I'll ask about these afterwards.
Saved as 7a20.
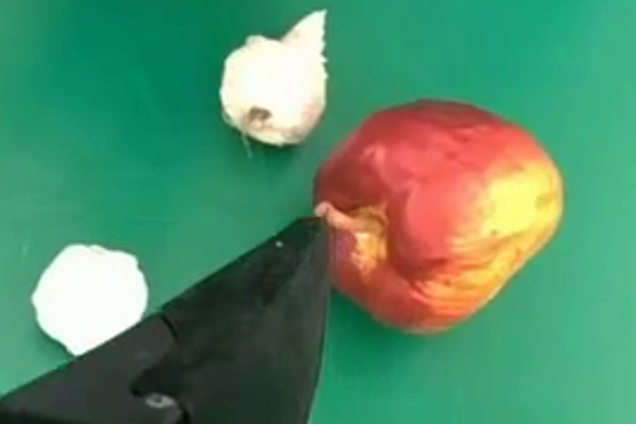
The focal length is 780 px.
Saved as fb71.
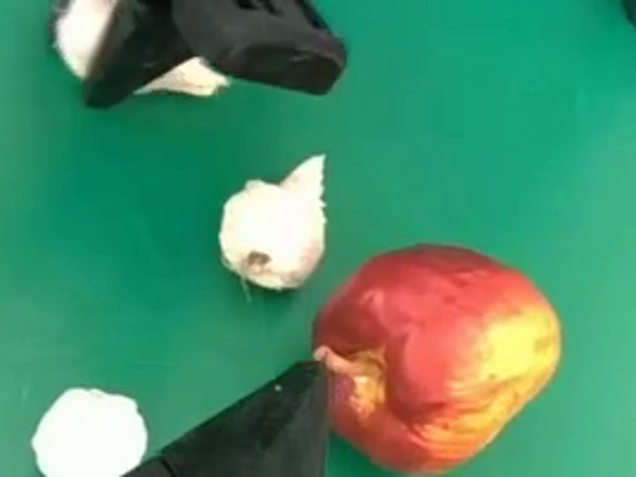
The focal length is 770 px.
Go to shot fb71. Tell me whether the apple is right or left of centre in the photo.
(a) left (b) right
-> b
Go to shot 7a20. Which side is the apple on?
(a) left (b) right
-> b
